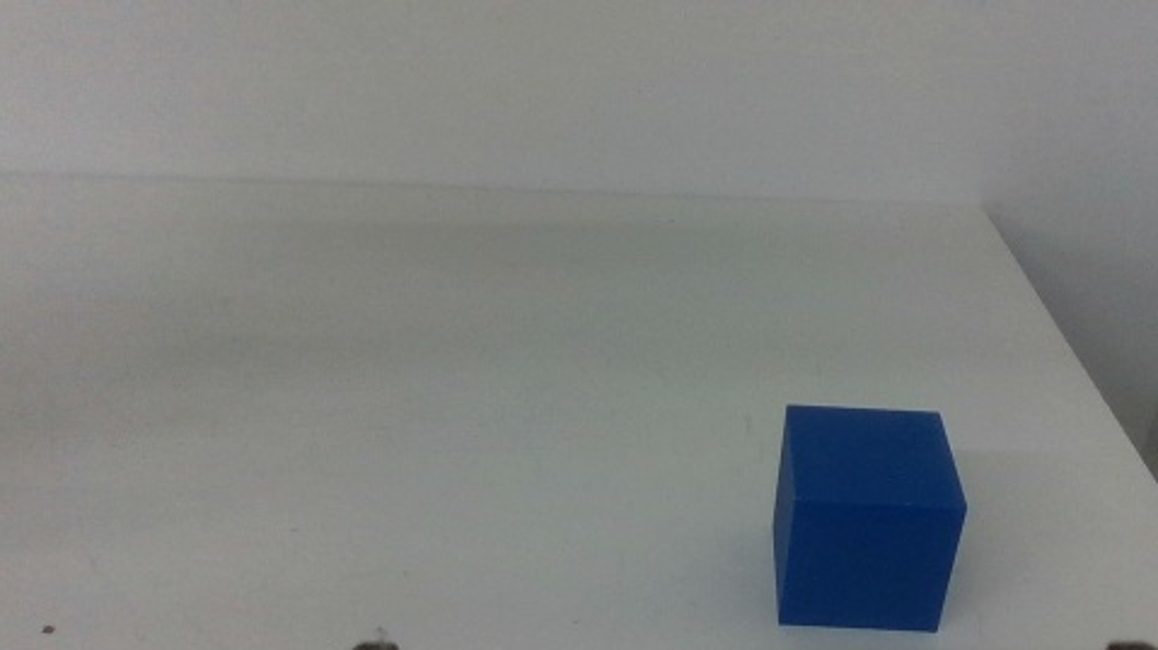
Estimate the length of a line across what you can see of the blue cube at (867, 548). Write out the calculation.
Actual span ~ 6.7 cm
Edges: (864, 628), (875, 410)
Span in the image = sqrt((875 - 864)**2 + (628 - 410)**2) = 218 px
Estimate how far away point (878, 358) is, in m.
0.48
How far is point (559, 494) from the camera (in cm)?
38.2
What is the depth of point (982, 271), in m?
0.56
